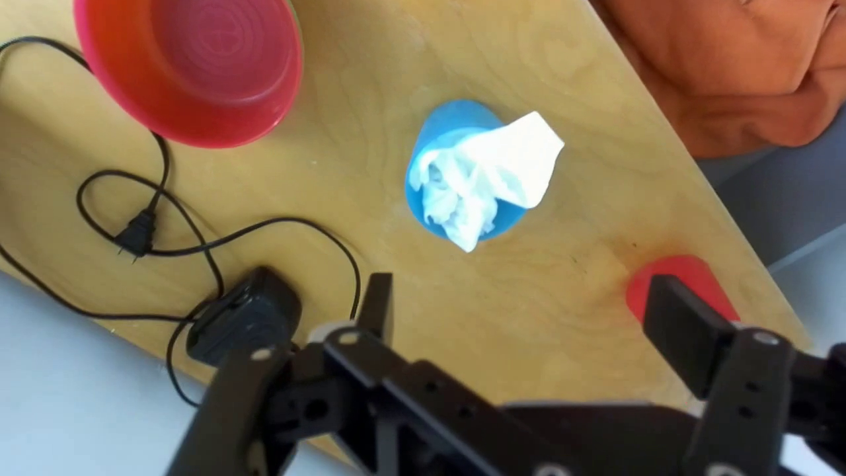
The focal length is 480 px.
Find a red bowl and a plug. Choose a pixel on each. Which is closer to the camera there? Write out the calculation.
Red bowl: pixel (195, 60), depth ≈ 31.1 cm
Plug: pixel (133, 238), depth ≈ 37.5 cm
Compare the depths: 31.1 < 37.5
Closer to the camera: red bowl
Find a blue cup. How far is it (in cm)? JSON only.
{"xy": [462, 118], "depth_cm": 29.1}
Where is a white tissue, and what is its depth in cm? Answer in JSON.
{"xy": [498, 166], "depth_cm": 25.5}
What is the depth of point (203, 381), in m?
0.486
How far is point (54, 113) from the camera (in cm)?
33.7
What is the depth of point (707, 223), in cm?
40.1
